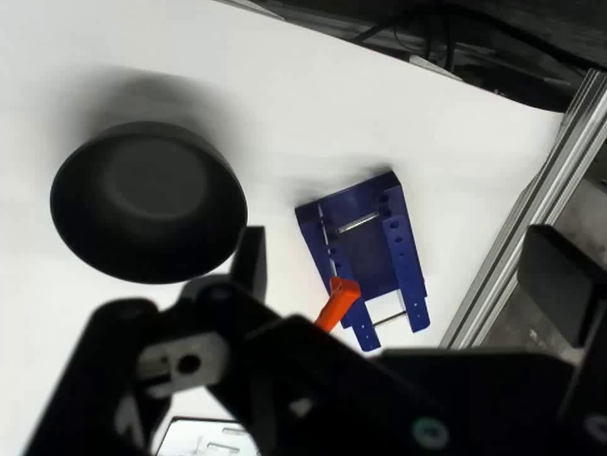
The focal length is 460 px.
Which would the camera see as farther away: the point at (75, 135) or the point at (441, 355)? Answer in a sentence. That's the point at (75, 135).
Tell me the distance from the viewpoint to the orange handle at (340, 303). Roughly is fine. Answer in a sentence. I'd estimate 0.47 m.
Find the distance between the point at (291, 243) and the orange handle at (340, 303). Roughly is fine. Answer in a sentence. That's roughly 0.12 m.
